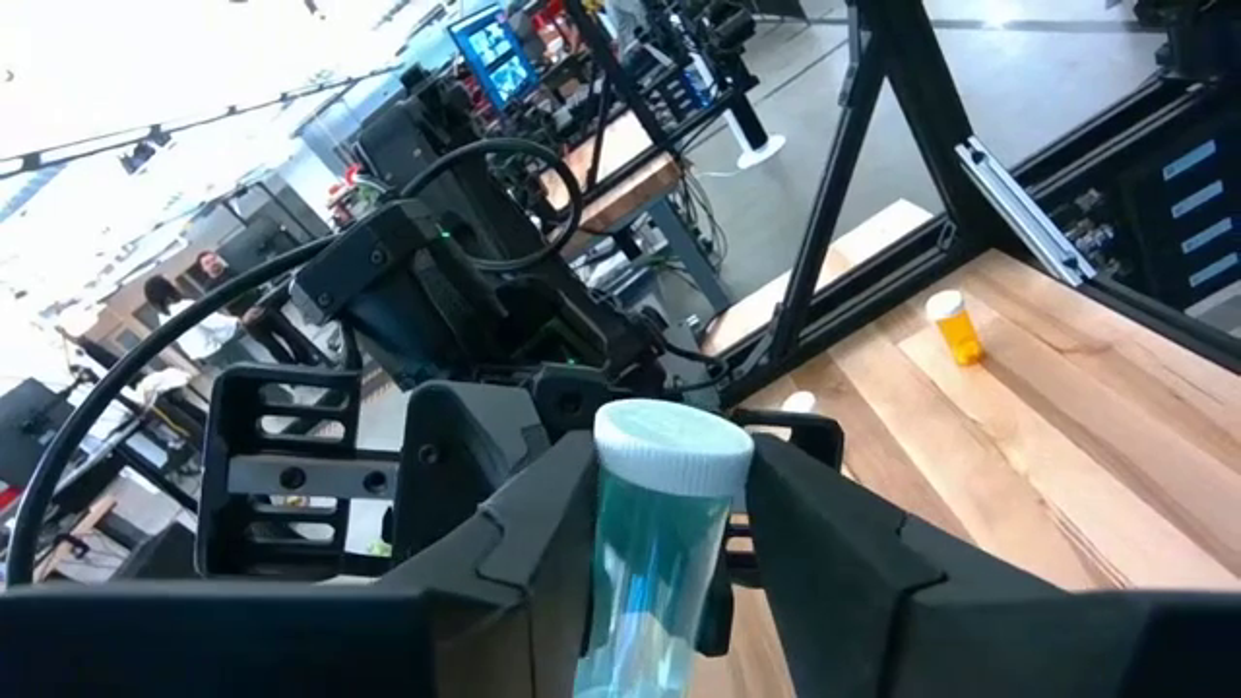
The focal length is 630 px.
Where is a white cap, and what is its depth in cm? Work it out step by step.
Location: (669, 446)
Endpoints: (594, 432), (750, 463)
Span in the image = √((750 − 594)² + (463 − 432)²) = 159 px
True span ≈ 2.5 cm
Depth = focal length × true span ÷ span in the image = 630 × 2.5 ÷ 159 = 9.9 cm
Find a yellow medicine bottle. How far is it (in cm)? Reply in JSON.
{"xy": [945, 303], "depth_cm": 47.9}
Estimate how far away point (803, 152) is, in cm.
304.6
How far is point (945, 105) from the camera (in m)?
0.52
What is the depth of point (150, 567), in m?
2.74
